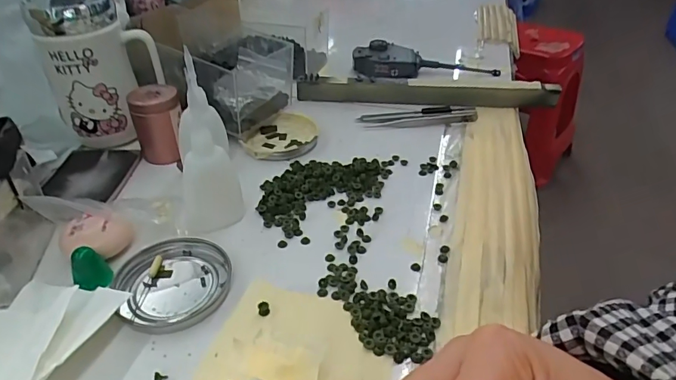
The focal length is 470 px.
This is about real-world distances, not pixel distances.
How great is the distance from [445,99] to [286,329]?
0.335 metres

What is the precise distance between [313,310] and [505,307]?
12.8 centimetres

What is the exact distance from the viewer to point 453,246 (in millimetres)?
350

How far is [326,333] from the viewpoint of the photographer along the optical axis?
0.295m

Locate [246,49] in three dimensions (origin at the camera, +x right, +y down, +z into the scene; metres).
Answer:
(-0.101, -0.154, 0.513)

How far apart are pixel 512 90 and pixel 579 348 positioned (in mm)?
366

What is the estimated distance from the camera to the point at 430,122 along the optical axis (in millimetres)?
505

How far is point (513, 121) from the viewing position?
1.698 ft

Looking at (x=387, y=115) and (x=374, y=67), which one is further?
(x=374, y=67)

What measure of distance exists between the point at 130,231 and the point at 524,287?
0.289 meters

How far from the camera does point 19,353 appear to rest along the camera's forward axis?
0.268 metres

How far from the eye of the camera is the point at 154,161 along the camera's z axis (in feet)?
1.493

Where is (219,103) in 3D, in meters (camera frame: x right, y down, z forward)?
(-0.117, -0.086, 0.460)

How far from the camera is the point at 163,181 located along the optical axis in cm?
42.6

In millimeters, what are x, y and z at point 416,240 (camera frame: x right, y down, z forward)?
(62, 40, 366)

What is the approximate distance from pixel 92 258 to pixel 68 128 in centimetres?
19.6

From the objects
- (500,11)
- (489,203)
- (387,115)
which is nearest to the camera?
(489,203)

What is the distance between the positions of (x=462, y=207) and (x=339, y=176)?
0.111m

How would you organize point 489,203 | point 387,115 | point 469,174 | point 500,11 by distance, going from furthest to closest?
point 500,11 → point 387,115 → point 469,174 → point 489,203

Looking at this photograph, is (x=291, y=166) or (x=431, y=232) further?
(x=291, y=166)

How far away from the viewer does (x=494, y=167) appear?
0.437 metres

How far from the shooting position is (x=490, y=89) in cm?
52.0

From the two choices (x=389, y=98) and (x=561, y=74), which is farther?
(x=561, y=74)
